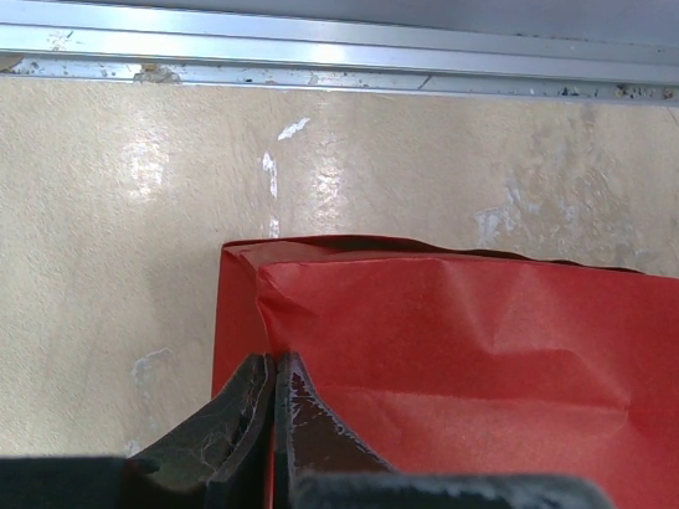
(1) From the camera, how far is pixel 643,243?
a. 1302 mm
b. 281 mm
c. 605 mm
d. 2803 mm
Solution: b
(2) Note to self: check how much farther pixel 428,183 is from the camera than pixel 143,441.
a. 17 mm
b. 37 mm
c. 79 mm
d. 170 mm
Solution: b
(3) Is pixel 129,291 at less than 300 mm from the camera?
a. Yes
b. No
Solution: a
